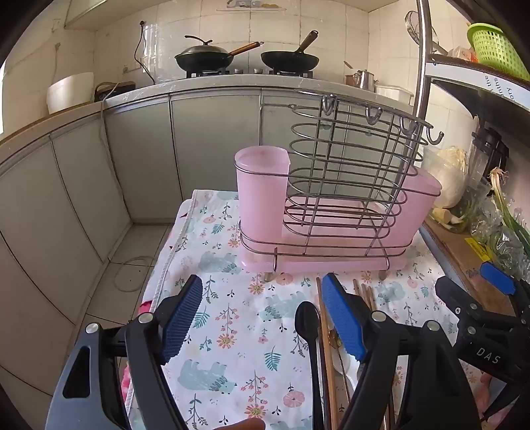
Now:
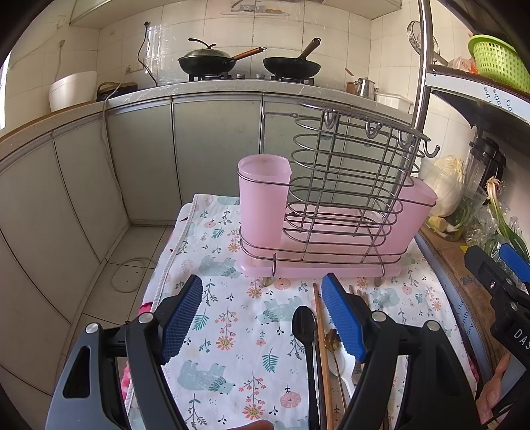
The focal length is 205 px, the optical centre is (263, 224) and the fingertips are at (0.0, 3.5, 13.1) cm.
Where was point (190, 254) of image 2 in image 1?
[190, 251]
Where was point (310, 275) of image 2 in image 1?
[313, 269]
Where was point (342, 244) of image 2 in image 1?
[345, 236]
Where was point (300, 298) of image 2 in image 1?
[303, 293]
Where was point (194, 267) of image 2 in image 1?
[194, 264]
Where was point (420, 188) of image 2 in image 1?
[424, 177]
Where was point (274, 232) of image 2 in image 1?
[275, 226]
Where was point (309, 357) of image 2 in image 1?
[313, 354]
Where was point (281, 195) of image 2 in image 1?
[280, 187]
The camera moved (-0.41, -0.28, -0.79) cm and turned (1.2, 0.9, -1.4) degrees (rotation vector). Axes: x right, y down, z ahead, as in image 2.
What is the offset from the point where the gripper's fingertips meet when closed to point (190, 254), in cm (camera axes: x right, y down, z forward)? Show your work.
Match in image 1: (190, 251)
Lens distortion: small
With the camera's turn undone = (190, 251) rotated by (-1.2, -0.9, 1.4) degrees = (185, 254)
Disparity in x = 185 − 190 = -5 px, too small to triangulate
Depth ≈ 31.3 cm
Right of the camera ≈ -11.8 cm
Down from the camera ≈ 4.9 cm
Offset = (right, down, depth) − fingertips = (-11.8, 4.9, 31.3) − (0.0, 3.5, 13.1) = (-11.8, 1.4, 18.2) cm
Between the fingers? no
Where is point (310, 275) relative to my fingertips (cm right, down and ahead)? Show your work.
Match in image 1: (313, 269)
Lens distortion: small
With the camera's turn undone = (313, 269) rotated by (-1.2, -0.9, 1.4) degrees = (309, 275)
Disparity in x = 309 − 310 = -1 px, too small to triangulate
Depth ≈ 27.5 cm
Right of the camera ≈ 6.6 cm
Down from the camera ≈ 7.2 cm
Offset = (right, down, depth) − fingertips = (6.6, 7.2, 27.5) − (0.0, 3.5, 13.1) = (6.6, 3.7, 14.4) cm
Between the fingers? no
